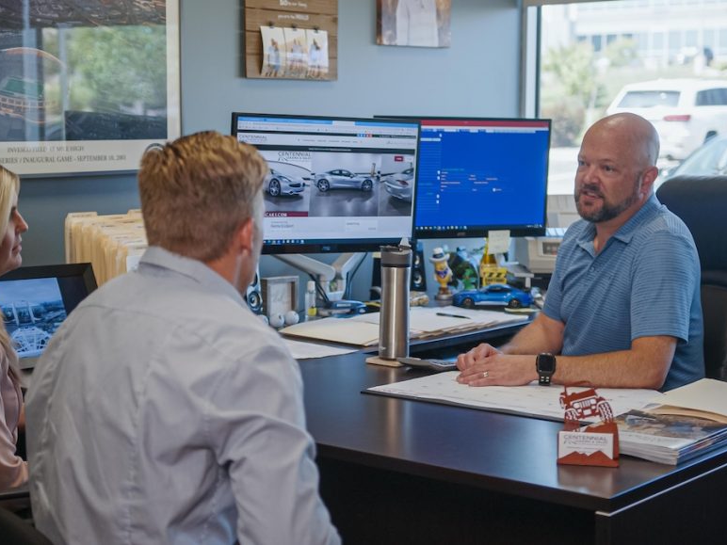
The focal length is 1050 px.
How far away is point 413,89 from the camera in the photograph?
12.8 ft

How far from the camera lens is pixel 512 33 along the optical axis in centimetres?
431

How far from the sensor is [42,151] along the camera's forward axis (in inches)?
108

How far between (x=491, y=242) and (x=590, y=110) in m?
1.13

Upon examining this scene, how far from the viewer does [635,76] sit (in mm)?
4277

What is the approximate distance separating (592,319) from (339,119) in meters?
0.99

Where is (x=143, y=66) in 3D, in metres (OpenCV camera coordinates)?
(-0.63, -0.59, 2.98)

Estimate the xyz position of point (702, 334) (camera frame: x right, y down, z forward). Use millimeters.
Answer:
(846, 155, 2649)

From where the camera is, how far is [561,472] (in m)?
1.62

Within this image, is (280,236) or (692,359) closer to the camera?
(692,359)

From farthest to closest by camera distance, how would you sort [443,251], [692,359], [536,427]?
[443,251] → [692,359] → [536,427]

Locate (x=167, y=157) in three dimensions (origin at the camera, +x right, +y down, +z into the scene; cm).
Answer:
(-28, -16, 147)

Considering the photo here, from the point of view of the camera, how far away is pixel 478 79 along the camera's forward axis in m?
4.18

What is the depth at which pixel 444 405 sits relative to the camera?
2052 mm

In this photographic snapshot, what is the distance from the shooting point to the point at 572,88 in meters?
4.37

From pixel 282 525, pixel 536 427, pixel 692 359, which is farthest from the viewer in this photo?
pixel 692 359

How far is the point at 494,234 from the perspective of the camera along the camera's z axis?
352 cm

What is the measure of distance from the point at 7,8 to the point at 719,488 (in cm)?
200

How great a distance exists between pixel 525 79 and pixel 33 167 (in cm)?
230

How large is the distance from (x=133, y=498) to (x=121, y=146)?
1.77 metres

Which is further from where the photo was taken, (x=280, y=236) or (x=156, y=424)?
(x=280, y=236)

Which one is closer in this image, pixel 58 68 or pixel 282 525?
pixel 282 525

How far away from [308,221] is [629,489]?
166 cm
